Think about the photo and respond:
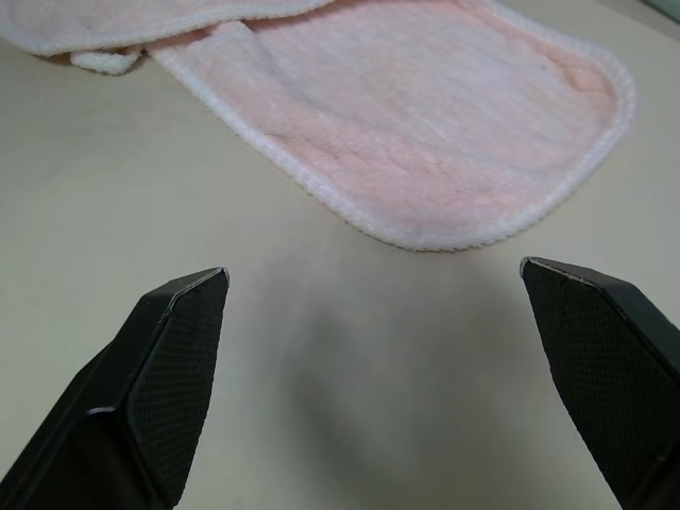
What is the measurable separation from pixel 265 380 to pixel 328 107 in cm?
15.1

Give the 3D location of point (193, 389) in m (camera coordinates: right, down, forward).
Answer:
(-0.026, 0.025, 0.077)

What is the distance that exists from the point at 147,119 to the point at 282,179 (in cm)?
7.9

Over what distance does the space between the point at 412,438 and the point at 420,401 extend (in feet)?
0.041

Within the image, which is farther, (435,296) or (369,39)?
(369,39)

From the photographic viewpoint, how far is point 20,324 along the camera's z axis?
148mm

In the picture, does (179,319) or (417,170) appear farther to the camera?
(417,170)

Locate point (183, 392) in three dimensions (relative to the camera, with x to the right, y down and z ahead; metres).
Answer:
(-0.026, 0.024, 0.072)

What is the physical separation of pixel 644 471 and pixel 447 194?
15.3 cm

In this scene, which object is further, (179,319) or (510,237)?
(510,237)

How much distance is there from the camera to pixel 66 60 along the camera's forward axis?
0.753 ft

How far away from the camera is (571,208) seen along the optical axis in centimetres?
20.6

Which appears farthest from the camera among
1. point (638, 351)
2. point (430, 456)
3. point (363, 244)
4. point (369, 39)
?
point (369, 39)

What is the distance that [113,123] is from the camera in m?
0.207

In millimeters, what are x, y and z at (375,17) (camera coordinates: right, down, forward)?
(29, -166, 292)

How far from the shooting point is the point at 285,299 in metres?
0.162

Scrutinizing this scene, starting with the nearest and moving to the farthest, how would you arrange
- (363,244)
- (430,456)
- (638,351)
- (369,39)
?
1. (638,351)
2. (430,456)
3. (363,244)
4. (369,39)

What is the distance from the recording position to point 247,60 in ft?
0.796

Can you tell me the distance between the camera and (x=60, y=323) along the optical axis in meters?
0.149

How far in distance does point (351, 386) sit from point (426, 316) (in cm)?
4.1

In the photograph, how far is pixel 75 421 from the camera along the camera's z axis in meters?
0.053

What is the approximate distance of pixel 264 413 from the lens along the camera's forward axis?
137 mm

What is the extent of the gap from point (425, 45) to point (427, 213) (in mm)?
150
